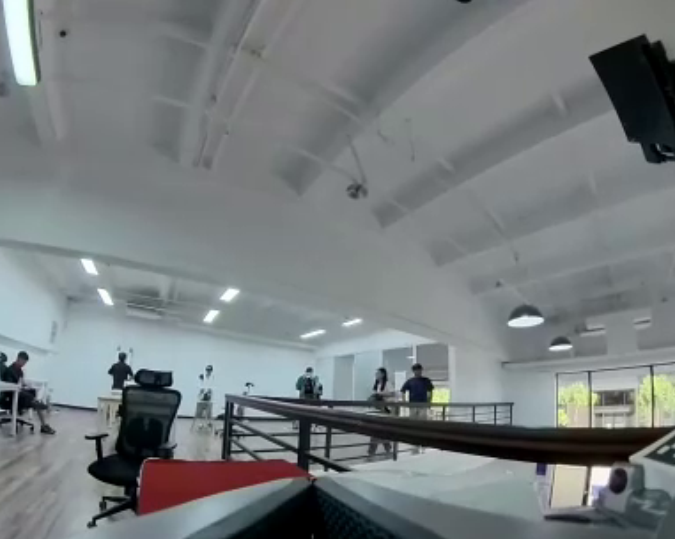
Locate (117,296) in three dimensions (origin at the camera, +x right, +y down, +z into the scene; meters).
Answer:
(-4.331, 0.316, 4.302)

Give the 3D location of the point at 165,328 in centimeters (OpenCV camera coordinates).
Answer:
(-354.9, 108.7, 475.4)

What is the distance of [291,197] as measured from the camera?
3.320 metres

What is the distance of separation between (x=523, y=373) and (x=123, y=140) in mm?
7540

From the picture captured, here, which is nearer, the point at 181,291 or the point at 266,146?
the point at 266,146

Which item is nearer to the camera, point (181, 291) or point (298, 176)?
point (298, 176)

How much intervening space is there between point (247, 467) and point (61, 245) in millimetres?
2452

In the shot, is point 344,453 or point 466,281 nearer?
point 344,453

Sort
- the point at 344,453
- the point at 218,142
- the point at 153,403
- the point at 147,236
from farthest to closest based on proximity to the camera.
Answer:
the point at 344,453 → the point at 218,142 → the point at 147,236 → the point at 153,403

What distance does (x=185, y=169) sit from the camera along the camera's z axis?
103.21 inches

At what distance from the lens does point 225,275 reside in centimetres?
251.3

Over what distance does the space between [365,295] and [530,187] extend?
262.1 centimetres

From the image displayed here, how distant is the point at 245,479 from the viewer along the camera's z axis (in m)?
0.672

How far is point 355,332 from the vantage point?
5053 mm

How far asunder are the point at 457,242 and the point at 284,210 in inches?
114.67

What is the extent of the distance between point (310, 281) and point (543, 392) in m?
5.267

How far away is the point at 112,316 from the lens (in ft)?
13.964

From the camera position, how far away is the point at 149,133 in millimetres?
2302

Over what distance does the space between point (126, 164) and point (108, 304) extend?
11.782 ft

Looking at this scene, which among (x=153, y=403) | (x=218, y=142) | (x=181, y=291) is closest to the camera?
(x=153, y=403)

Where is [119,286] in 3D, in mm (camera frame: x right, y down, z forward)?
(-4308, 107, 4367)

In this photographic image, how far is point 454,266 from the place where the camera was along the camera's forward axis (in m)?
4.891

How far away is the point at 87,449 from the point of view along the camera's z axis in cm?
204.0
